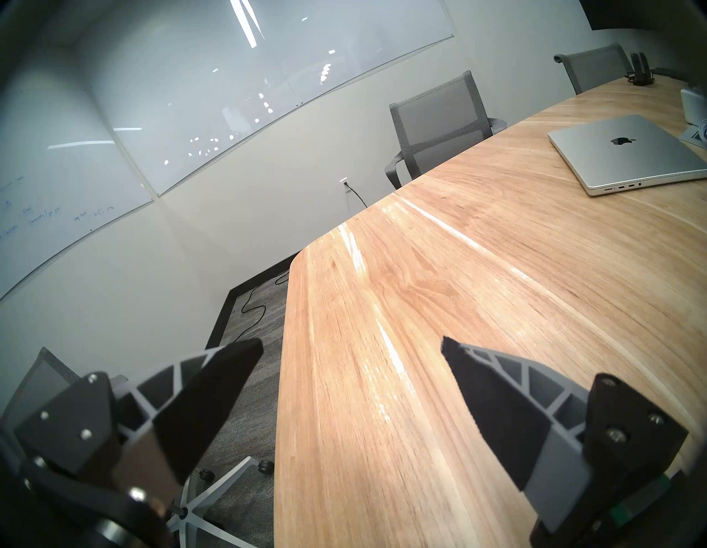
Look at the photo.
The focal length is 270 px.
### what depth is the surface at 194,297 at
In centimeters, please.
Approximately 221.4 cm.

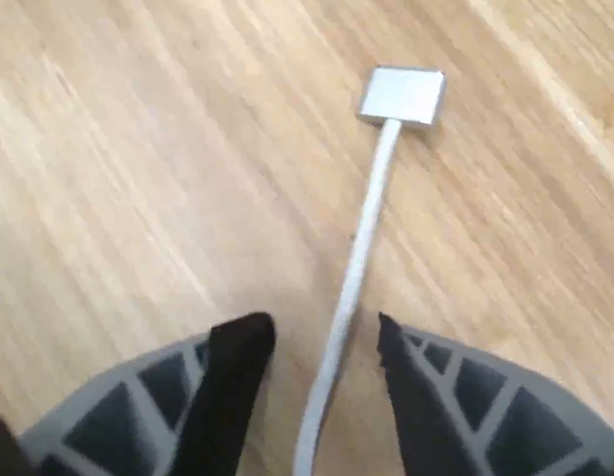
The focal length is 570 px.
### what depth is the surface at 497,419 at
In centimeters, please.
Approximately 8.7 cm.

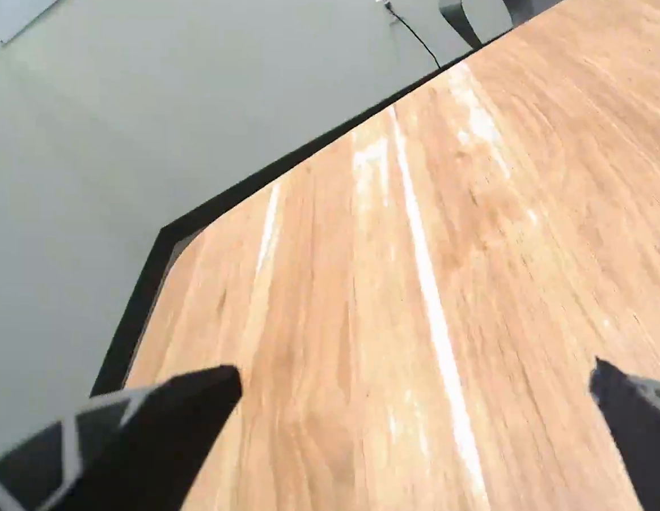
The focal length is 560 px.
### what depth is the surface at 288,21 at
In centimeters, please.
Approximately 232.4 cm.

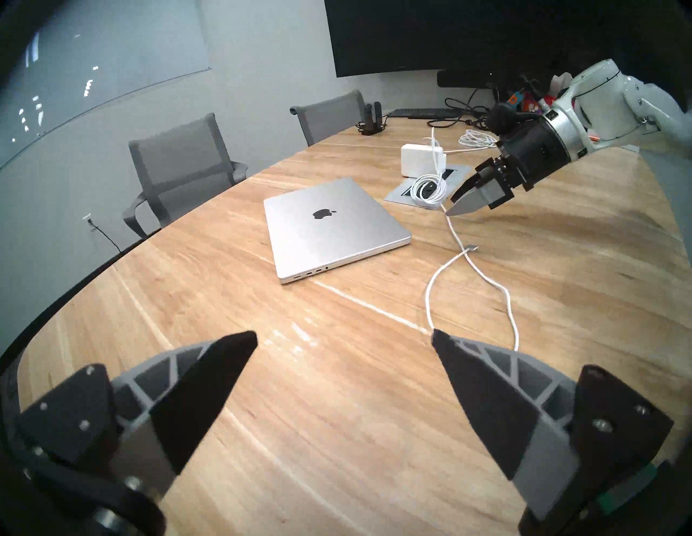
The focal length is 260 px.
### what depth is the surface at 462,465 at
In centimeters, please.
Approximately 19.2 cm.

